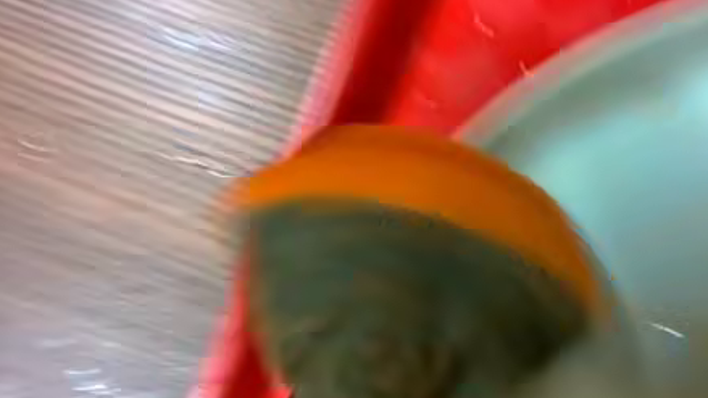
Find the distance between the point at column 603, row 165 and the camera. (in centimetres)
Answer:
It's roughly 10.9 centimetres from the lens.
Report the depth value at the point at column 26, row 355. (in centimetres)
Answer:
It's 13.4 centimetres away.
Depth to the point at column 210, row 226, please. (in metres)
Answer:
The point at column 210, row 226 sits about 0.125 metres away.
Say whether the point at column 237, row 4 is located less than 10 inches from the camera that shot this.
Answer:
Yes
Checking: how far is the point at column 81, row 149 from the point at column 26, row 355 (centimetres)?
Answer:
Looks like 5.6 centimetres.
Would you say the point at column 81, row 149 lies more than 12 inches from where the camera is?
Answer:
No
